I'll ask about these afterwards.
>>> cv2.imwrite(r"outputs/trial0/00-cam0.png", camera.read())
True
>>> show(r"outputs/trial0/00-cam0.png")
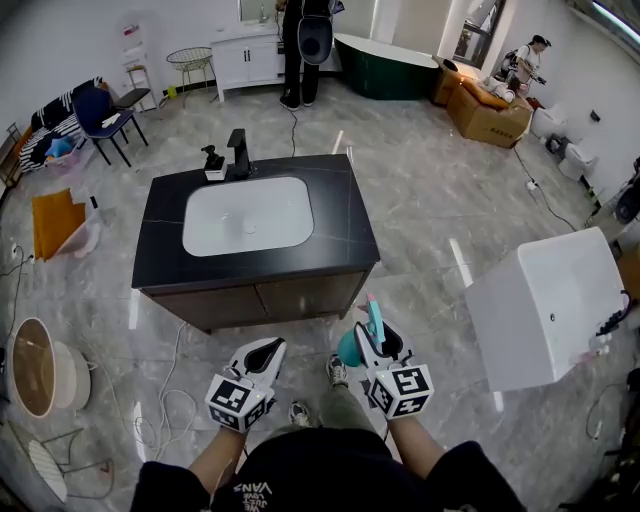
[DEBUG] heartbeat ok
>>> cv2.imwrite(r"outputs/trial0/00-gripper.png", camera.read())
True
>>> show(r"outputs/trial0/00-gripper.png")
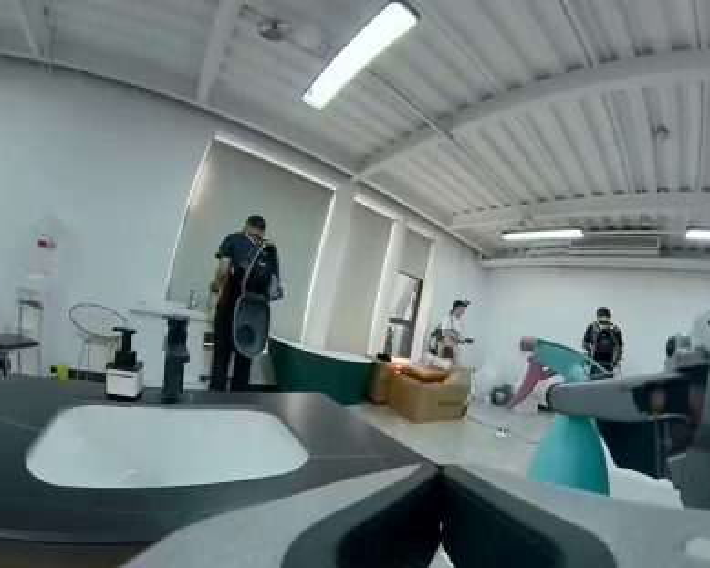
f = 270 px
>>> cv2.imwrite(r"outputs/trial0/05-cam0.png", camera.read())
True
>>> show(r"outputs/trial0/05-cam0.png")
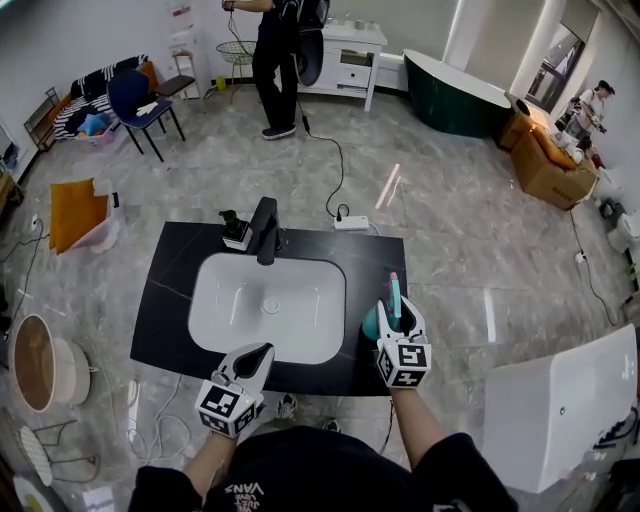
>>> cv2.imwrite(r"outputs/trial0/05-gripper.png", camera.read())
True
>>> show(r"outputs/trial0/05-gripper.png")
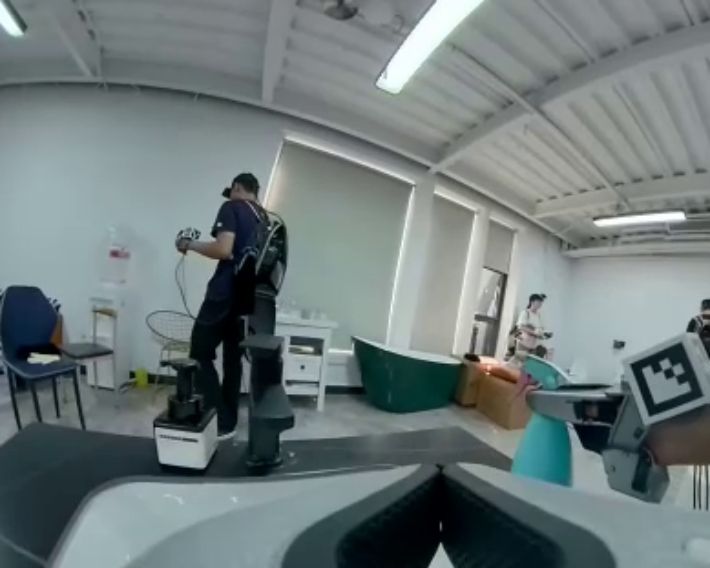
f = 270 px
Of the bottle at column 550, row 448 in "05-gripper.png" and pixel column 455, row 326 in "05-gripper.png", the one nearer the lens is the bottle at column 550, row 448 in "05-gripper.png".
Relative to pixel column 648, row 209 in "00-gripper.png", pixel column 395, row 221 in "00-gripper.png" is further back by 8 feet.
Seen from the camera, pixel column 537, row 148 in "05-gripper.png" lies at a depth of 8 feet.
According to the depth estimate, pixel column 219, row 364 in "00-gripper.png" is 7 feet from the camera.
